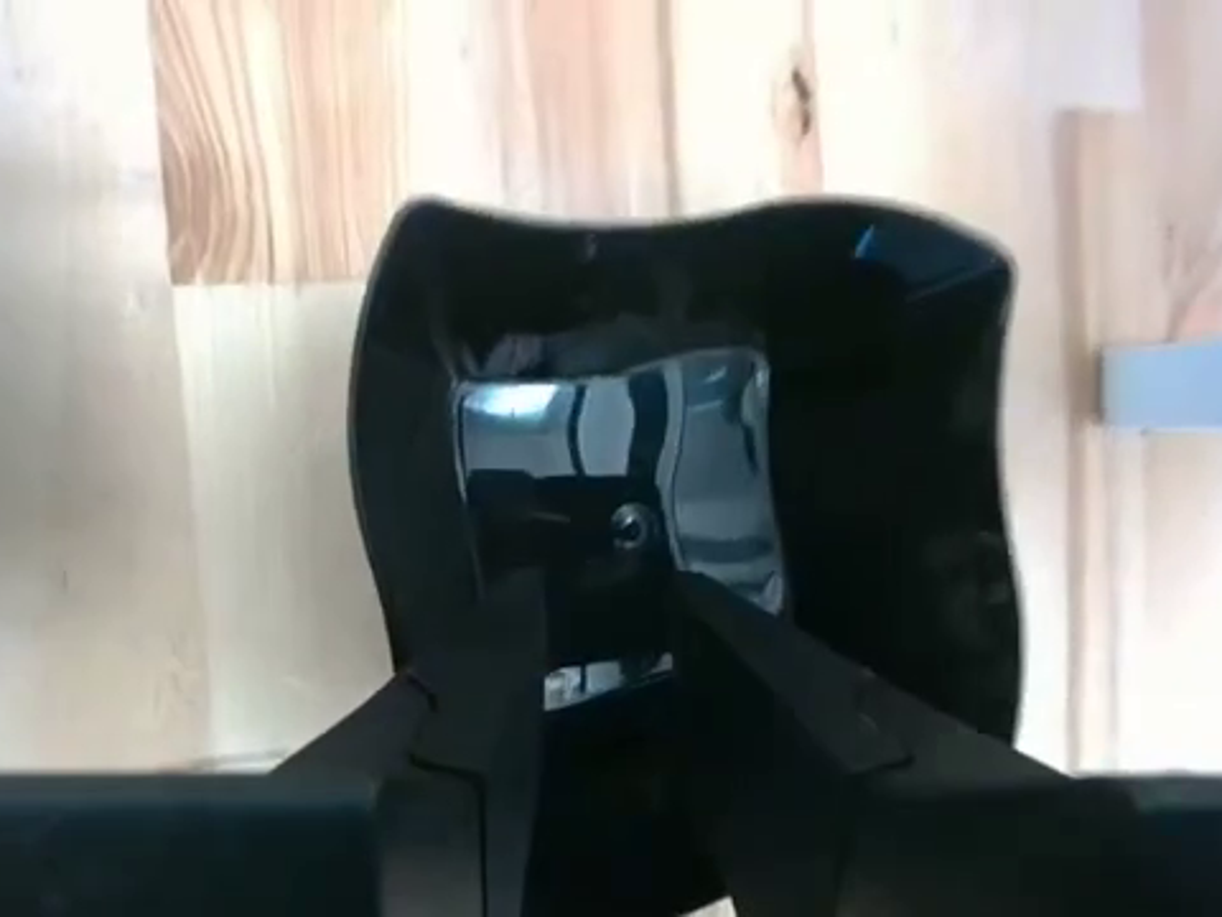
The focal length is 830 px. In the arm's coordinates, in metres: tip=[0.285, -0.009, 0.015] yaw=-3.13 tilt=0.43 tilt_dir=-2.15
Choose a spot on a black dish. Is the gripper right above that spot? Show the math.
Black dish: pixel (683, 510)
Spot straight below the gripper: (583, 589)
Gap right in the image: about 0.016 m
Gap up in the image: about 0.011 m
Image right, in the arm's axes = (cos(yaw), sin(yaw)) = (cos(-3.13), sin(-3.13)) = (-1.000, -0.012)
Image up, in the arm's axes = (-sin(yaw), cos(yaw)) = (0.012, -1.000)
Move = gap right * image right + gap up * image up = 0.016 * (-1.000, -0.012) + 0.011 * (0.012, -1.000) = (-0.016, -0.011) m
Goal = tip + move = (0.285, -0.009) + (-0.016, -0.011) = (0.269, -0.020) m
Length of the move = sqrt((-0.016)^2 + (-0.011)^2) = 0.019 m
Lined up (within 0.02 m)? 0.019 < 0.02, so yes
